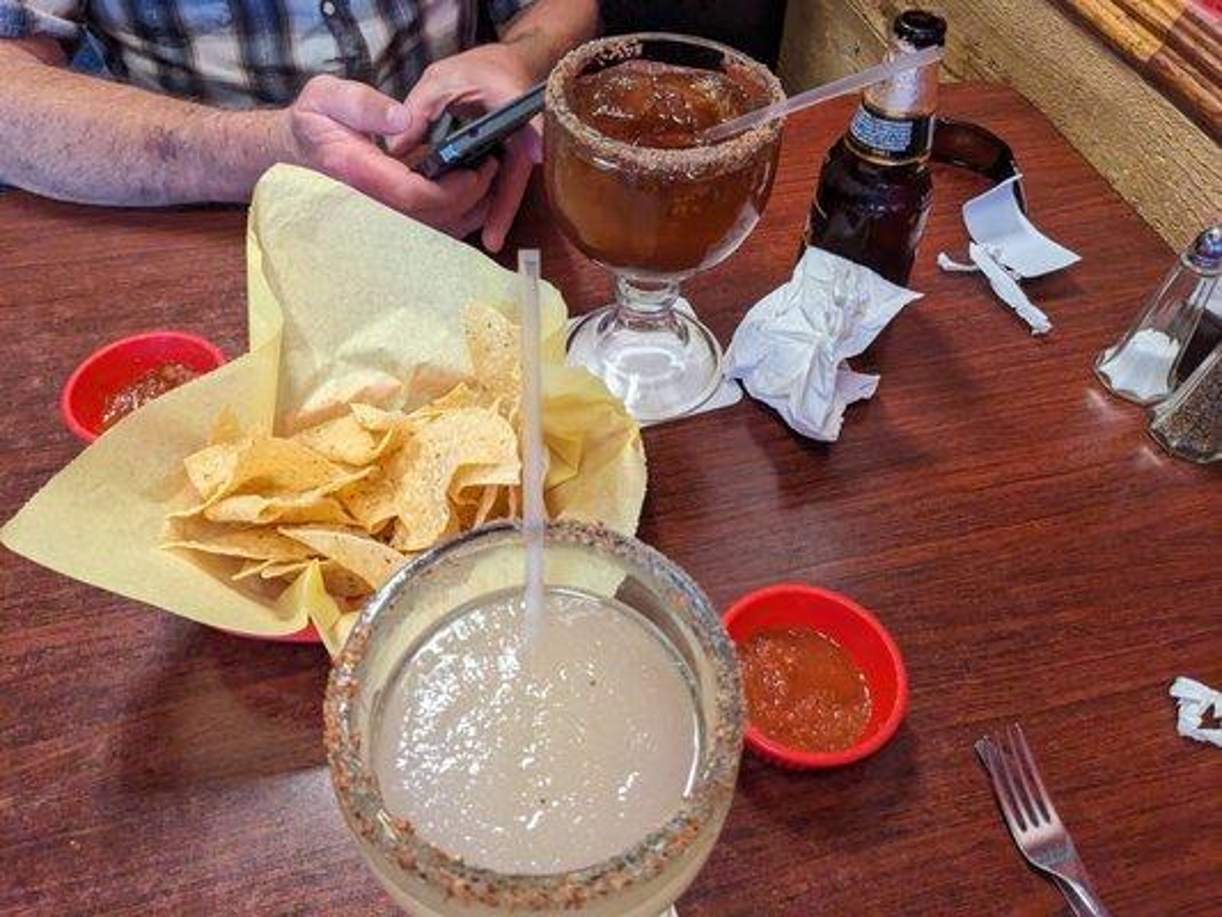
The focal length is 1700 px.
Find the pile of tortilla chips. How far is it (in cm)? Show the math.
Position in the image: (363, 480)
Edges: (166, 544), (514, 416)
Size in the image = √((514 - 166)² + (544 - 416)²) = 371 px
Actual size ≈ 15.9 cm
Depth = focal length · actual size / size in the image = 1700 · 15.9 / 371 = 72.9 cm
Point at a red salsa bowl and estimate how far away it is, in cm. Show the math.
Position in the image: (851, 640)
Edges: (778, 585), (879, 748)
Size in the image = √((879 - 778)² + (748 - 585)²) = 192 px
Actual size ≈ 8.1 cm
Depth = focal length · actual size / size in the image = 1700 · 8.1 / 192 = 71.7 cm
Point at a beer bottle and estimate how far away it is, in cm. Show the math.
Position in the image: (883, 163)
Edges: (858, 262), (925, 12)
Size in the image = √((925 - 858)² + (262 - 12)²) = 259 px
Actual size ≈ 12.7 cm
Depth = focal length · actual size / size in the image = 1700 · 12.7 / 259 = 83.4 cm
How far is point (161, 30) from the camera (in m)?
1.071
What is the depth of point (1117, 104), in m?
1.014
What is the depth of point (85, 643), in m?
0.721
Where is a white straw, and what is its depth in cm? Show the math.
Position in the image: (533, 445)
Edges: (528, 248), (533, 643)
Size in the image = √((533 - 528)² + (643 - 248)²) = 395 px
Actual size ≈ 14.1 cm
Depth = focal length · actual size / size in the image = 1700 · 14.1 / 395 = 60.7 cm
